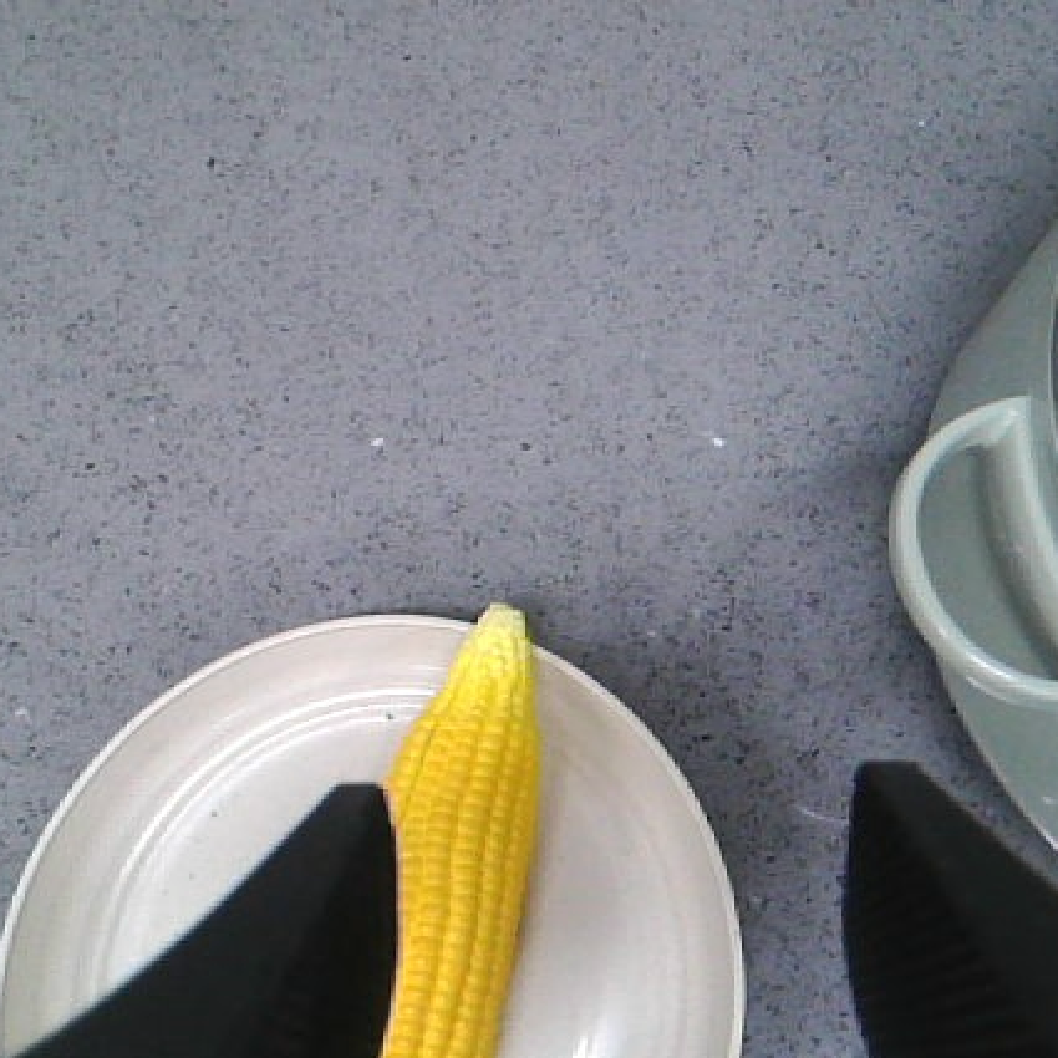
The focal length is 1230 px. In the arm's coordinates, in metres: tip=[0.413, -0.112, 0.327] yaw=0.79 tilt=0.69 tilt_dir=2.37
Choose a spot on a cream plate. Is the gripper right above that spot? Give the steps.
Cream plate: at (623, 1039)
Where the gripper would land: (600, 914)
Gap right in the image ≈ 0.007 m
Gap up in the image ≈ -0.034 m
Image right, in the arm's axes = (cos(yaw), sin(yaw)) = (cos(0.79), sin(0.79)) = (0.704, 0.710)
Image up, in the arm's axes = (-sin(yaw), cos(yaw)) = (-0.710, 0.704)
Move = gap right × image right + gap up × image up = 0.007 × (0.704, 0.710) + (-0.034) × (-0.710, 0.704) = (0.029, -0.019) m
Goal = tip + move = (0.413, -0.112) + (0.029, -0.019) = (0.442, -0.131) m
Length of the move = √(0.029² + (-0.019)²) = 0.035 m
Lined up (within 0.02 m)? 0.035 ≥ 0.02, so no
